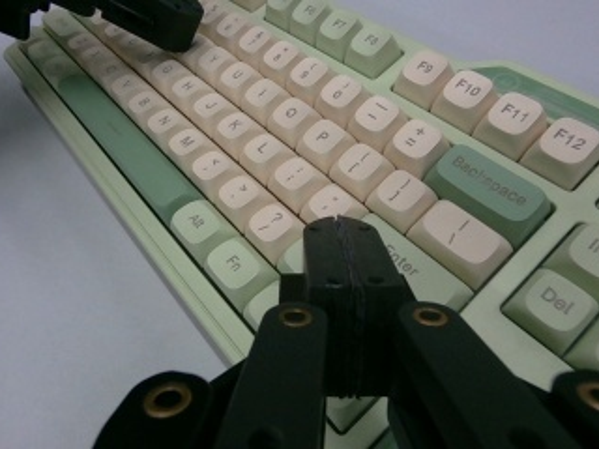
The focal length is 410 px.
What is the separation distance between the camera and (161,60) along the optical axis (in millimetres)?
200

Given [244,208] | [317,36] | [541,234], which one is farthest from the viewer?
[317,36]

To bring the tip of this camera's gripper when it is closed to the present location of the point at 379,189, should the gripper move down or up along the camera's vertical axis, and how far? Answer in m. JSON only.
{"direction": "up", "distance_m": 0.018}

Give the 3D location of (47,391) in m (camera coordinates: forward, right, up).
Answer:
(0.152, -0.094, -0.063)

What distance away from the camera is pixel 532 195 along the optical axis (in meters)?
0.122

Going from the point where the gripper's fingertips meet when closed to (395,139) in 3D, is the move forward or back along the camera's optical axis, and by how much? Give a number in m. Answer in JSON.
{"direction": "forward", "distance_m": 0.031}

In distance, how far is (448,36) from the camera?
0.217m

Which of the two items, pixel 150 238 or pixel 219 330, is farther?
pixel 150 238

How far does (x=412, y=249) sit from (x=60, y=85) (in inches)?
7.70

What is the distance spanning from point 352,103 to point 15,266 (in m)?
0.167

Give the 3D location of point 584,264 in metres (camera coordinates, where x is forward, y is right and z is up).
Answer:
(0.110, 0.078, -0.011)

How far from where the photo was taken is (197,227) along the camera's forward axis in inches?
5.71

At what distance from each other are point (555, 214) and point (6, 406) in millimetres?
204

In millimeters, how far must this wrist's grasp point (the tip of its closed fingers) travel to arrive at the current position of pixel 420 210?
37

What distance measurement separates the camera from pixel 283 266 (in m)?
0.131

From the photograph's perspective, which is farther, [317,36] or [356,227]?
[317,36]

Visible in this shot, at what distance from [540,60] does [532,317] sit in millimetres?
147

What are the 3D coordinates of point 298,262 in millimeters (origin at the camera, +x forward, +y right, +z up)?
(129, 0, -12)

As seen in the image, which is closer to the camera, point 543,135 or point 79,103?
point 543,135

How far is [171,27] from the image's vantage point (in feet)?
0.587

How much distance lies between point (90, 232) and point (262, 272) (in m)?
0.103

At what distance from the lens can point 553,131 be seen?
0.421 ft

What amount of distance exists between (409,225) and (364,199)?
0.019 metres

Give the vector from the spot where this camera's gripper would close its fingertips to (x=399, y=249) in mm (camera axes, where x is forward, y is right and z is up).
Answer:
(14, 22, -1)

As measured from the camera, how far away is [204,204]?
5.94 inches

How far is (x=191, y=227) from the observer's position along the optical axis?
14.5cm

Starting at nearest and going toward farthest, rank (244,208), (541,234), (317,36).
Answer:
(541,234), (244,208), (317,36)
